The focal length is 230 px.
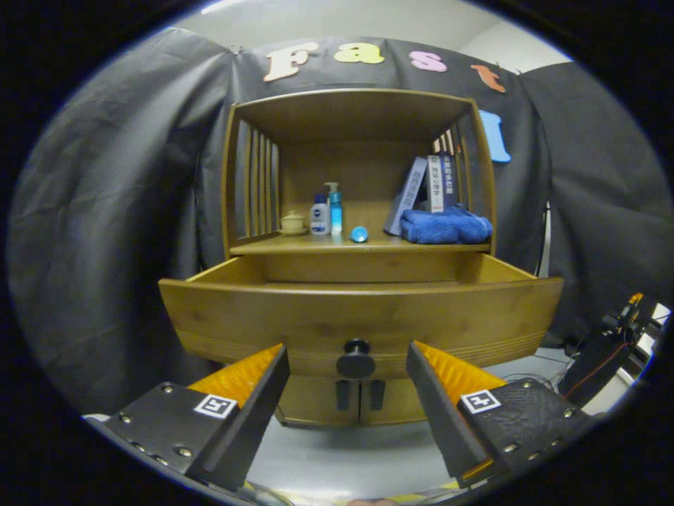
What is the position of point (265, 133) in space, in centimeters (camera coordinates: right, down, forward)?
(-21.9, -40.9, 57.8)

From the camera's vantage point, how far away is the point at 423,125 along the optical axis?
0.525 m

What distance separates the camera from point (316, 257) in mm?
472

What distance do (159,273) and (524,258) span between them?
1.472 metres

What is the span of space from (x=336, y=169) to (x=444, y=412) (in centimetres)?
76.7

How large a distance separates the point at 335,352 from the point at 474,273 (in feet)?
1.124

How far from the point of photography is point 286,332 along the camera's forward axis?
0.198 meters

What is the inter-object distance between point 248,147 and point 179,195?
0.375 metres

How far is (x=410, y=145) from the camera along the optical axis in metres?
0.685

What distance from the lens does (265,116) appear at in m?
0.460

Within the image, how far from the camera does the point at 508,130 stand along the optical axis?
0.690 meters

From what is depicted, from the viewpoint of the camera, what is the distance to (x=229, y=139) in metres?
0.403

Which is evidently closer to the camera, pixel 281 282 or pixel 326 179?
pixel 281 282

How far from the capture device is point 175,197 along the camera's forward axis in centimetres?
63.4

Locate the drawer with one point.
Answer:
[357, 310]

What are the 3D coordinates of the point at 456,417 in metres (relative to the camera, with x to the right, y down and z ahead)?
(0.044, 0.070, 0.055)

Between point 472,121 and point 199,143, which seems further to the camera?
point 199,143

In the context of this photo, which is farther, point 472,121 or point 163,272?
point 163,272

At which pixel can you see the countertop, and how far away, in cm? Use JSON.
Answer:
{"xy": [357, 245], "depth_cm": 40.8}
